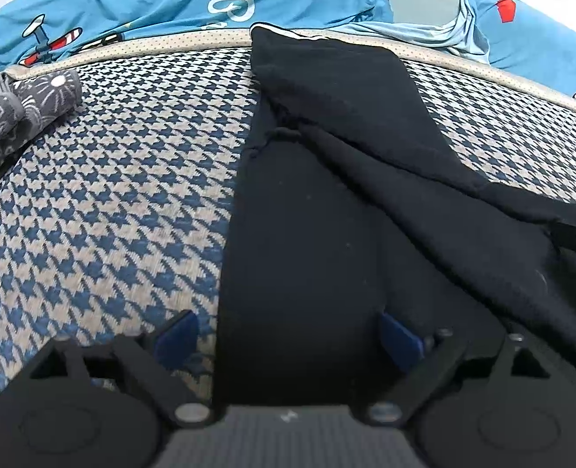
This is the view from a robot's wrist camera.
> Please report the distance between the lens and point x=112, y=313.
The depth is 15.5cm.
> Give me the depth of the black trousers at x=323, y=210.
Maybe 20.6cm.
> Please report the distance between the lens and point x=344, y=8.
Close to 40.7cm.
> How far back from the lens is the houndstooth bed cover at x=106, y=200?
Estimated at 21.6cm.
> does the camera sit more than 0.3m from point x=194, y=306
no
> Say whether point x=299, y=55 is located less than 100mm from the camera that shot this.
no
